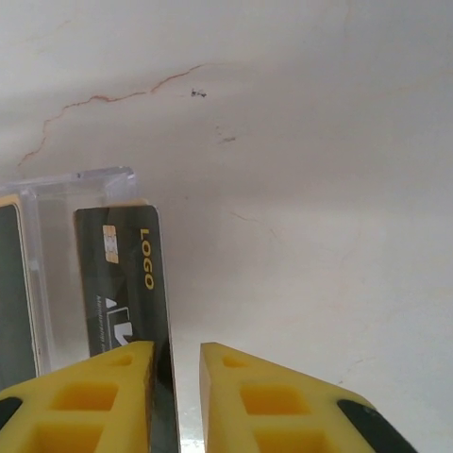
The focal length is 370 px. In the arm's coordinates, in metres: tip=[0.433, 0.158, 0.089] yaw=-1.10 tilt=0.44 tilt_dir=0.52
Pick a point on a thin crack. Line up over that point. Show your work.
Thin crack: pixel (109, 95)
Spot straight below the gripper: (178, 353)
Gap right in the picture ≈ -0.032 m
Gap up in the picture ≈ 0.089 m
Picture right, in the arm's axes = (cos(yaw), sin(yaw)) = (cos(-1.10), sin(-1.10)) = (0.454, -0.891)
Picture up, in the arm's axes = (-sin(yaw), cos(yaw)) = (0.891, 0.454)
Move = gap right × picture right + gap up × picture up = -0.032 × (0.454, -0.891) + 0.089 × (0.891, 0.454) = (0.065, 0.069) m
Target = tip + move = (0.433, 0.158) + (0.065, 0.069) = (0.498, 0.227) m
Length of the move = √(0.065² + 0.069²) = 0.095 m
Lined up already (within 0.02 m)? 0.095 ≥ 0.02, so no
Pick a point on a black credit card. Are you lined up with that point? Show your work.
Black credit card: pixel (121, 282)
Spot straight below the gripper: (178, 353)
Gap right in the picture ≈ -0.018 m
Gap up in the picture ≈ 0.016 m
Picture right, in the arm's axes = (cos(yaw), sin(yaw)) = (cos(-1.10), sin(-1.10)) = (0.454, -0.891)
Picture up, in the arm's axes = (-sin(yaw), cos(yaw)) = (0.891, 0.454)
Move = gap right × picture right + gap up × picture up = -0.018 × (0.454, -0.891) + 0.016 × (0.891, 0.454) = (0.006, 0.023) m
Target = tip + move = (0.433, 0.158) + (0.006, 0.023) = (0.439, 0.181) m
Length of the move = √(0.006² + 0.023²) = 0.024 m
Lined up (within 0.02 m)? 0.024 ≥ 0.02, so no
